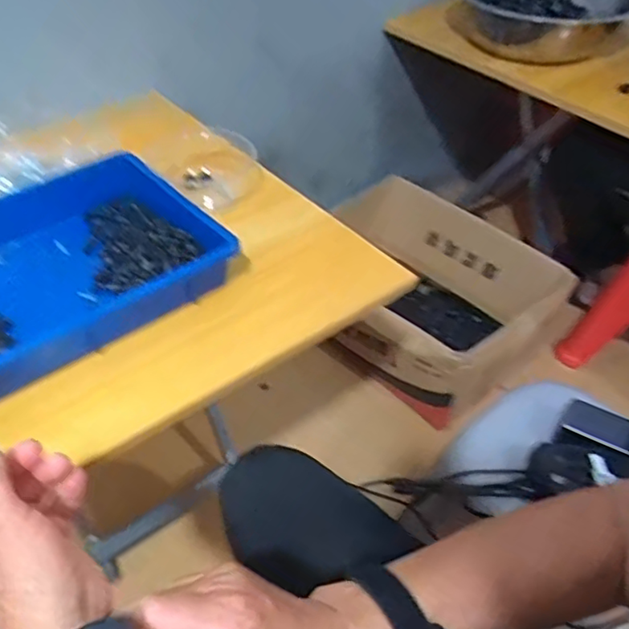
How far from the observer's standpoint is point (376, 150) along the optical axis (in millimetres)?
1693

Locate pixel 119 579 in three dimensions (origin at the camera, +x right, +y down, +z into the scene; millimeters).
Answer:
(-316, 430, 877)

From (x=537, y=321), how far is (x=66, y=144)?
32.17 inches

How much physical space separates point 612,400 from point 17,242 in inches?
46.60

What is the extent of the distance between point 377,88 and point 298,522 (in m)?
1.302

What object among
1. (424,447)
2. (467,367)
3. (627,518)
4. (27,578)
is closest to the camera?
(27,578)

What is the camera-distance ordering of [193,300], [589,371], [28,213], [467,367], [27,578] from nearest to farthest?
1. [27,578]
2. [193,300]
3. [28,213]
4. [467,367]
5. [589,371]

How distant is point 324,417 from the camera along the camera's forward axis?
1.181 metres

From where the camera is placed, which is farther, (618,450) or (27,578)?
(618,450)

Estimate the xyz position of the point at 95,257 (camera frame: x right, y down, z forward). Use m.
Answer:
(-0.258, -0.065, 0.671)

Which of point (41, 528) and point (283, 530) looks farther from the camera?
point (283, 530)

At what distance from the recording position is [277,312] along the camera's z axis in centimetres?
67.1

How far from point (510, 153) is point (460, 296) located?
0.387 metres

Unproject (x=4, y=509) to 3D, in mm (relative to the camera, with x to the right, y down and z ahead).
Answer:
(-160, 101, 277)

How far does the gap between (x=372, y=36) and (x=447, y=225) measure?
560 mm

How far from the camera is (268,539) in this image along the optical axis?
1.614 feet

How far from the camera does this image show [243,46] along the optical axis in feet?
5.069

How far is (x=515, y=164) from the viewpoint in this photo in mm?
1514

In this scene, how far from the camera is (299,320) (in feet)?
2.199

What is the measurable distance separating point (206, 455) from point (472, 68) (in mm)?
891

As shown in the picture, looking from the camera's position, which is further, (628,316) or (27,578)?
(628,316)

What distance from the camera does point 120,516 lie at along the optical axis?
102.0 cm

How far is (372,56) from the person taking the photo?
1.529 m
